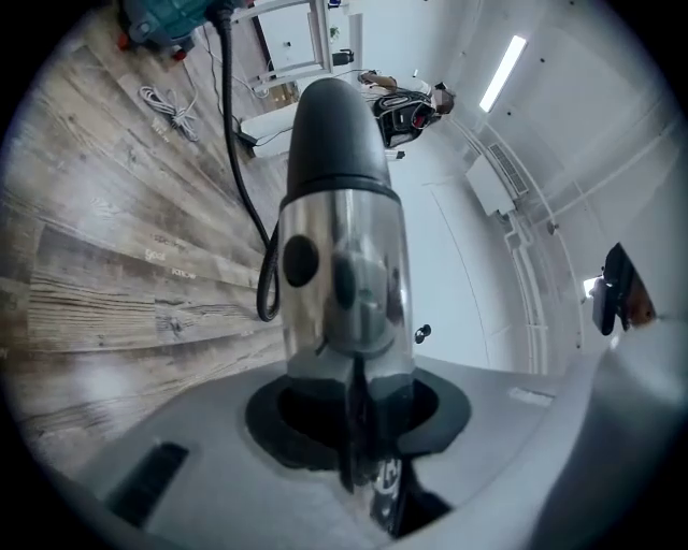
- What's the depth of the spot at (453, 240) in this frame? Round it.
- About 218 centimetres.
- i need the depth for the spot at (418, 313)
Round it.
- That's 198 centimetres.
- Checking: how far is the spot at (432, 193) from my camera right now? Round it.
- About 237 centimetres from the camera.
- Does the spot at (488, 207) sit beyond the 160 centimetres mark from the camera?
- yes
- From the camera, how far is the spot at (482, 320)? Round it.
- The camera is 188 centimetres from the spot at (482, 320).
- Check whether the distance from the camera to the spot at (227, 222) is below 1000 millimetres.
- yes
